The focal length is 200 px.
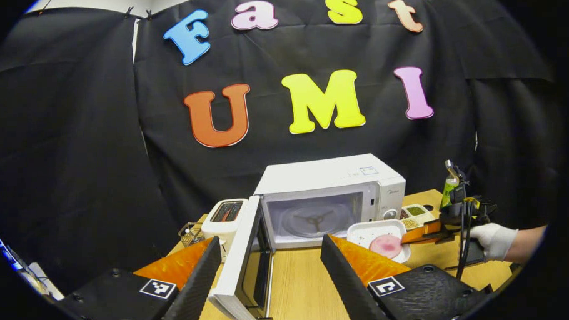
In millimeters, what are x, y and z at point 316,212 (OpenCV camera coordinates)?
(121, 225, 731)

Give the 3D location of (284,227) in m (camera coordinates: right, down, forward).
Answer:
(0.001, 0.278, 0.684)

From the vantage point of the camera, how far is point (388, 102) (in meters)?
0.836

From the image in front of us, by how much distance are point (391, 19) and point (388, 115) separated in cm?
64.9

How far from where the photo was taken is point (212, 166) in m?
0.897

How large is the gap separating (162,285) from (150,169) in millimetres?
1010

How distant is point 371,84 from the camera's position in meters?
0.843

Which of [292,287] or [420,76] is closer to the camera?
[292,287]

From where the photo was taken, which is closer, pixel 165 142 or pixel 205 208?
pixel 165 142

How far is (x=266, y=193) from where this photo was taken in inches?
20.47

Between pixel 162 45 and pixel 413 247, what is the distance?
4.912 feet

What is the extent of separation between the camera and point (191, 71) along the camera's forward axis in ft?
2.662

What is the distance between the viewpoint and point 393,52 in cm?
78.0

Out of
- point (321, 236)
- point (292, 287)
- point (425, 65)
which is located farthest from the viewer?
point (425, 65)

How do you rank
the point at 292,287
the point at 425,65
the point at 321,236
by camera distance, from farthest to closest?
the point at 425,65
the point at 321,236
the point at 292,287

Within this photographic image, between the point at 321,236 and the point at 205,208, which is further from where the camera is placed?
the point at 205,208

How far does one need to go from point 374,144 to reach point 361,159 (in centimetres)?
26.3

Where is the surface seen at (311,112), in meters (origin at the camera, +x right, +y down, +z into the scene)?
(0.126, -0.244, 0.885)

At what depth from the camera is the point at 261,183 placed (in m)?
0.603

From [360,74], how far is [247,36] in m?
0.584

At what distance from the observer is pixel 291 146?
91.0 cm

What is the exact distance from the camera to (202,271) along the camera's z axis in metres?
0.093

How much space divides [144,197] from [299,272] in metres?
0.820
